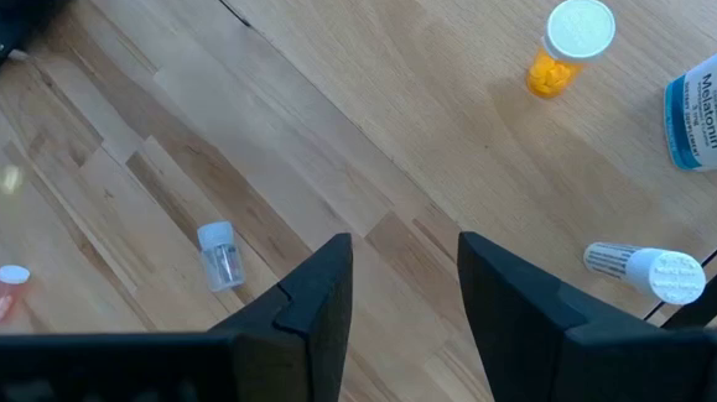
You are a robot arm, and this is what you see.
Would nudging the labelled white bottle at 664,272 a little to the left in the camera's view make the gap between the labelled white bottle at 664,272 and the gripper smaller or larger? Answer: Smaller.
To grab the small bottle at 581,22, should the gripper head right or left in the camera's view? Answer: Right.
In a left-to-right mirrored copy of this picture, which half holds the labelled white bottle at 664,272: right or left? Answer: Left.
